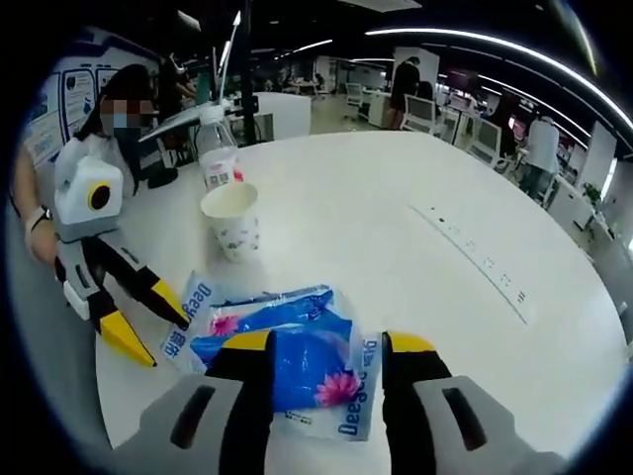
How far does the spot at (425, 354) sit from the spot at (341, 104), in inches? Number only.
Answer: 205.8
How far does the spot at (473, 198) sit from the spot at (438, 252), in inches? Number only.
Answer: 10.2
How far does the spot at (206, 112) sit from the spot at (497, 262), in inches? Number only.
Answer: 18.8
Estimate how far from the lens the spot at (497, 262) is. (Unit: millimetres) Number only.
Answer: 259
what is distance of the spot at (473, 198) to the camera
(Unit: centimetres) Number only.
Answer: 40.3
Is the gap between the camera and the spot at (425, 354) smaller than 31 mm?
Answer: No
